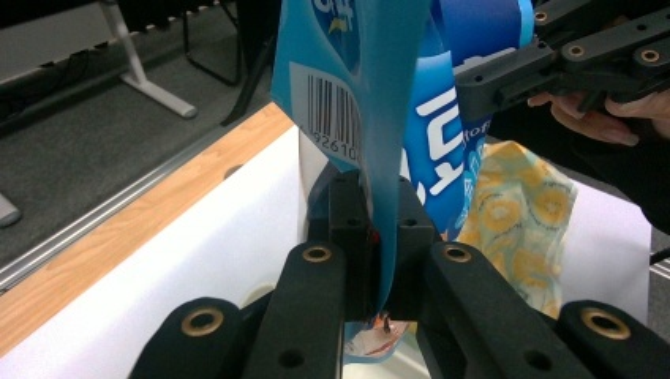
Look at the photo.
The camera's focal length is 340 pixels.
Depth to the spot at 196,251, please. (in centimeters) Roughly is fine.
Around 39 centimeters.
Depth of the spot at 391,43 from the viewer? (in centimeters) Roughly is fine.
Around 5 centimeters.
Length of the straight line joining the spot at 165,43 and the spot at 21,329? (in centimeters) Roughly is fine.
Around 208 centimeters.
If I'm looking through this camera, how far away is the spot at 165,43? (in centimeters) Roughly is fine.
Around 202 centimeters.
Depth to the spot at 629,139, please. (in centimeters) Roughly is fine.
Around 18 centimeters.
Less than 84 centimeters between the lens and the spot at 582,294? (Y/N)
Y.
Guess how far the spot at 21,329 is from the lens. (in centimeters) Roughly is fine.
Around 34 centimeters.
